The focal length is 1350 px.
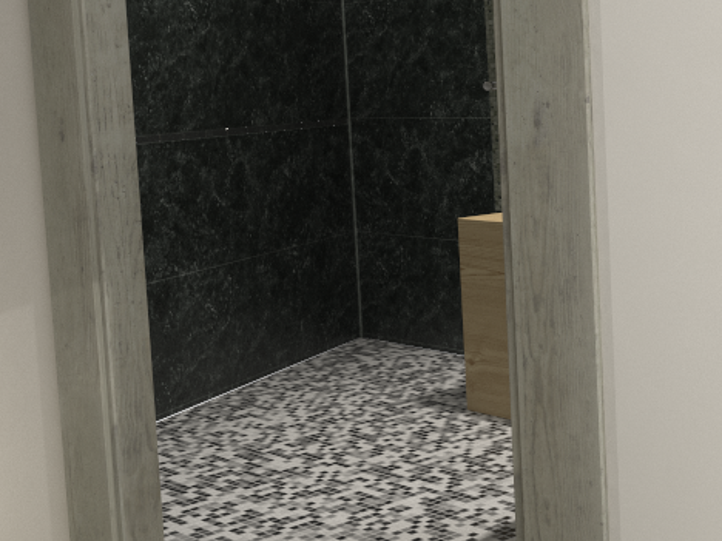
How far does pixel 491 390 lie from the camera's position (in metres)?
5.01

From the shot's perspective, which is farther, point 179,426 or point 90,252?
point 179,426

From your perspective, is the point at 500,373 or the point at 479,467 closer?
the point at 479,467

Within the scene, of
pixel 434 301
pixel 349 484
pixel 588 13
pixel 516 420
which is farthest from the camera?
pixel 434 301

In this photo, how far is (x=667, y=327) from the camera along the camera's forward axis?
249cm

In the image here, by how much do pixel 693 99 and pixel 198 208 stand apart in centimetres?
339

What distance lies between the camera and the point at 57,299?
3443mm

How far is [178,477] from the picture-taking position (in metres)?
4.58

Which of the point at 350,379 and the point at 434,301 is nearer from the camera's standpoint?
the point at 350,379

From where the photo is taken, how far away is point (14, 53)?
3.43 meters

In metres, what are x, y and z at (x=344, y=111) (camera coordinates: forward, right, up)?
(6.59, -0.07, 0.77)

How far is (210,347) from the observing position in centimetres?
565

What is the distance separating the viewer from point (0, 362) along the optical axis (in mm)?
3622

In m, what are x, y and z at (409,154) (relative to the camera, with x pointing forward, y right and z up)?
(6.28, 0.23, 0.53)

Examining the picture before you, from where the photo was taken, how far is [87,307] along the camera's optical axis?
338 cm

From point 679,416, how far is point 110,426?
1.49m

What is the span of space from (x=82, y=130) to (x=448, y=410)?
225 centimetres

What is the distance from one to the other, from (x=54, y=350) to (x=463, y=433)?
68.7 inches

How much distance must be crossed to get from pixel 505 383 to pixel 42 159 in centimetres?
210

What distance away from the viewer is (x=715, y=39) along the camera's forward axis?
2363mm

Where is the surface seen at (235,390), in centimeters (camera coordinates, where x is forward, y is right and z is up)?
(579, -50, -49)

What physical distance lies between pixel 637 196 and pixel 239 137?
3.51 m

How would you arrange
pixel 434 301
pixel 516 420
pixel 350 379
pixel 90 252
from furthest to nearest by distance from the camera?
pixel 434 301, pixel 350 379, pixel 90 252, pixel 516 420
